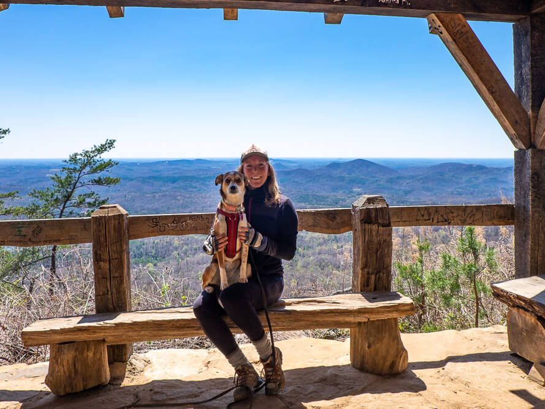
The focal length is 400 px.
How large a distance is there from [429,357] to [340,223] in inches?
57.2

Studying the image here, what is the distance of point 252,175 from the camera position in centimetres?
289

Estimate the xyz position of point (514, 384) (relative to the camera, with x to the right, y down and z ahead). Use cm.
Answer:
(187, 139, 306)

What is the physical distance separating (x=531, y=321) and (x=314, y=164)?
33.8 meters

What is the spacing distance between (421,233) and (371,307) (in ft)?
26.0

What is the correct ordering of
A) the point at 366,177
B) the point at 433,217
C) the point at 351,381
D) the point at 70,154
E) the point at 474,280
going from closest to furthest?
the point at 351,381, the point at 433,217, the point at 474,280, the point at 70,154, the point at 366,177

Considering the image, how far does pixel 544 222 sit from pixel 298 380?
3.07 m

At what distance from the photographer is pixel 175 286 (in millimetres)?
5538

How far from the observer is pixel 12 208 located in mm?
10197

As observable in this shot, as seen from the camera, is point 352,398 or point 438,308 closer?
point 352,398

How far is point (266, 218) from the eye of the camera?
2.89 metres

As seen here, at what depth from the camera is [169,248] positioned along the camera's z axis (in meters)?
9.95

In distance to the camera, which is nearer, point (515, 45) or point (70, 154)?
point (515, 45)

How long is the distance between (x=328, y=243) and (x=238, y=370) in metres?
10.0

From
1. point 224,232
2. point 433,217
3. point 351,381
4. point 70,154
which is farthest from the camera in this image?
point 70,154

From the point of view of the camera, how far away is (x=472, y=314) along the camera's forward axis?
18.7ft

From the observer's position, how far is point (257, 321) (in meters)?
2.66

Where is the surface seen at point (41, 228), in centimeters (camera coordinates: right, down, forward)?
(-196, 20, 336)

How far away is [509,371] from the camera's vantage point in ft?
10.8

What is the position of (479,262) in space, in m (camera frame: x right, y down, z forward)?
(3.51, 0.99, 6.75)

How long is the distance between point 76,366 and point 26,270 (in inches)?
184

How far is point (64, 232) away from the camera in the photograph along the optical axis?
3362mm

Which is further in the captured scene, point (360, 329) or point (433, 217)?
point (433, 217)
